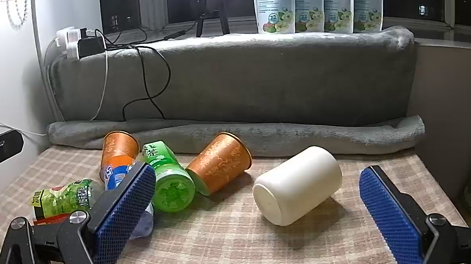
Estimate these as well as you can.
Hauling the white cup located at [293, 188] over to the green bottle located at [175, 186], which side of the white cup located at [293, 188] is the trailing side, right or left?

right

Approaching the white cup located at [293, 188] to sweep it over to the green bottle located at [175, 186]: come at it from the right or left, in camera terms?

right

